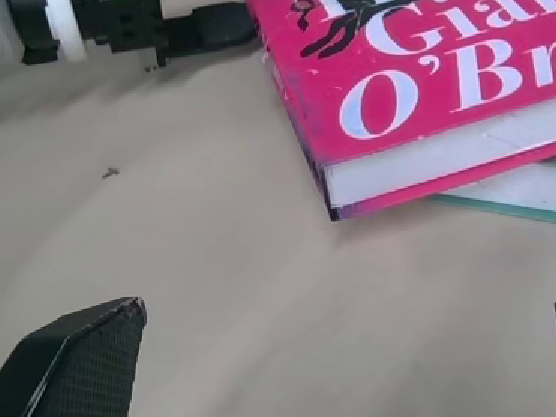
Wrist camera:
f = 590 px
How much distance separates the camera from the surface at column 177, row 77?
roughly 0.346 m
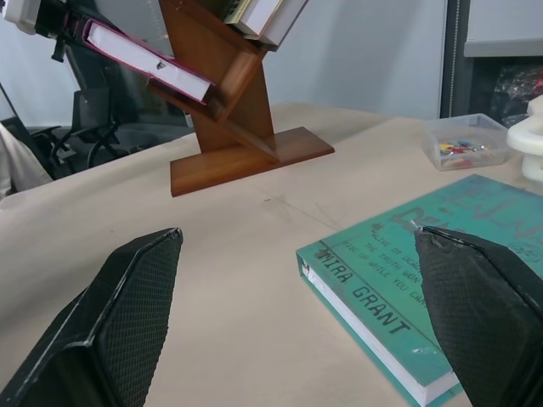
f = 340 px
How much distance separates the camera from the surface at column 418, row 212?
roughly 0.353 m
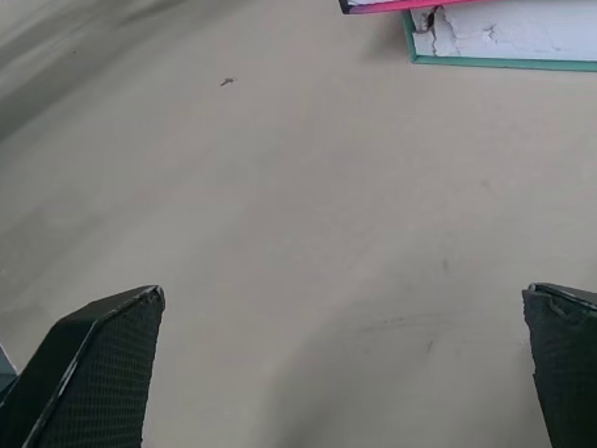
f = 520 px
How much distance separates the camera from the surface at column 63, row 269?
roughly 0.232 m
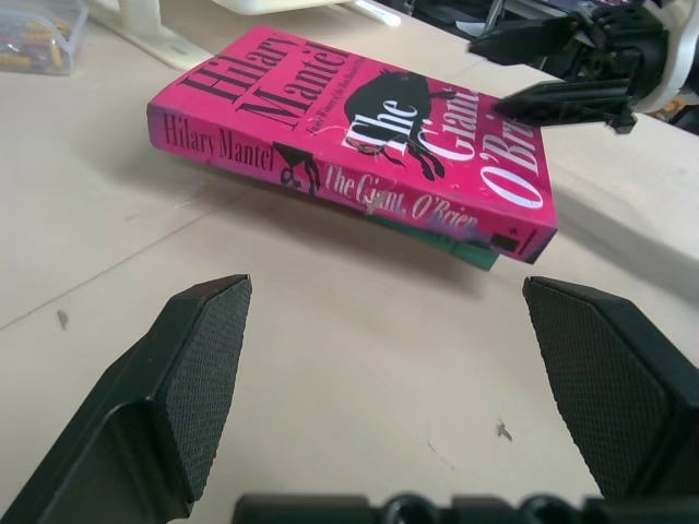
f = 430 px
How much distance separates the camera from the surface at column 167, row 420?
roughly 0.061 m
